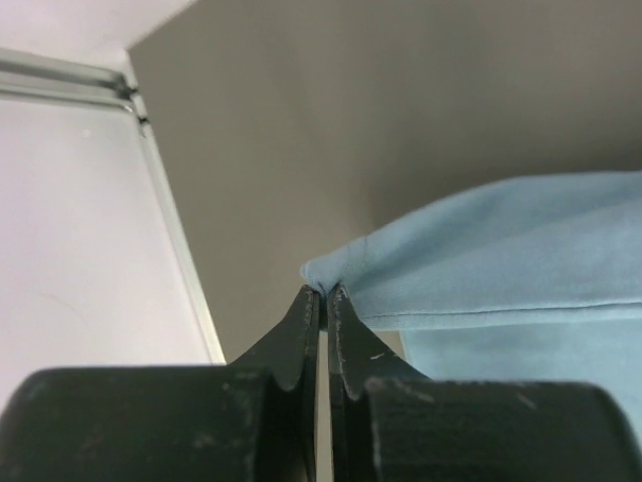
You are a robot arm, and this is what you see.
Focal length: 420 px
### Find the distance between point (639, 164) and the camera.
Approximately 0.225 meters

### What distance separates point (332, 16) from the camera?
Approximately 0.286 meters

### Straight-line distance, point (332, 16) to point (6, 217)?
Approximately 0.286 meters

### How far do you reckon point (229, 190) is from point (639, 164)?
Approximately 0.282 meters

### Point (229, 190) nearer to the lens than point (137, 252)?
Yep

### Find the depth of point (6, 217).
Approximately 0.315 meters

### Estimate the distance from the camera to point (193, 289).
Approximately 0.435 meters

### Length of the straight line joining point (193, 289) and point (137, 252)?
Approximately 0.067 meters

